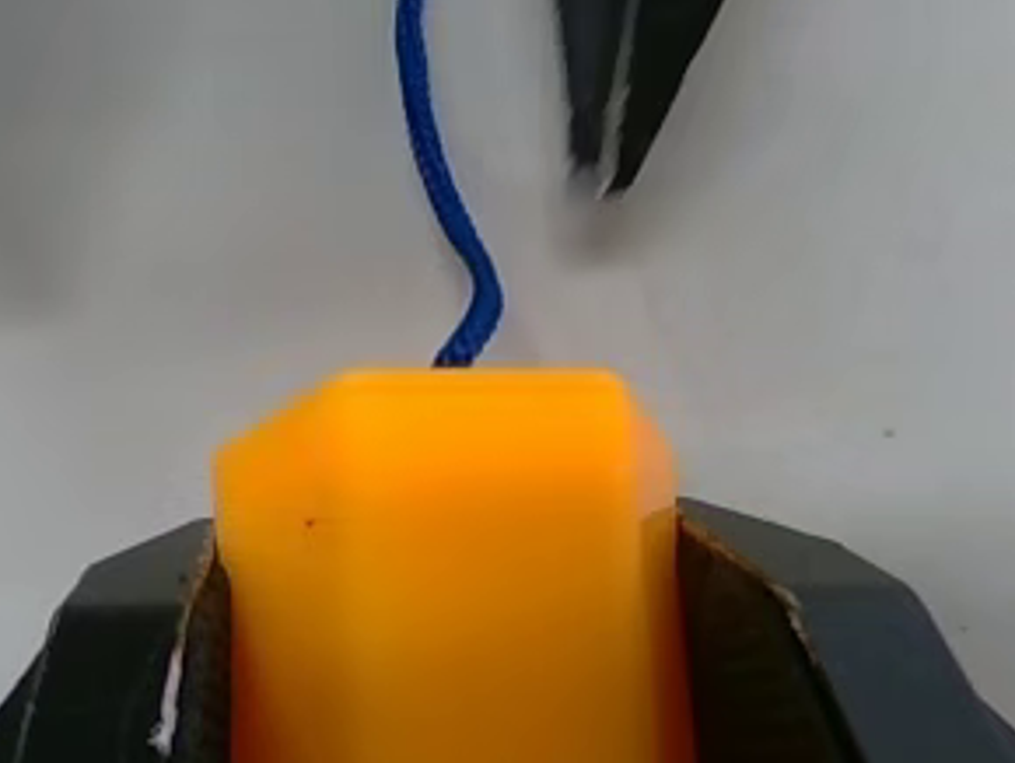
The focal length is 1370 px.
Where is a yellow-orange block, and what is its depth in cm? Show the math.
Location: (460, 673)
Opposite edges: (233, 632), (677, 611)
Size in pixels = sqrt((677 - 233)^2 + (632 - 611)^2) = 444 px
True size ≈ 2.8 cm
Depth = focal length * true size / size in pixels = 1370 * 2.8 / 444 = 8.6 cm
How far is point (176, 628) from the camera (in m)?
0.076
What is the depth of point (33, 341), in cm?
11.2
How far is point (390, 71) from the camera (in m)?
0.119
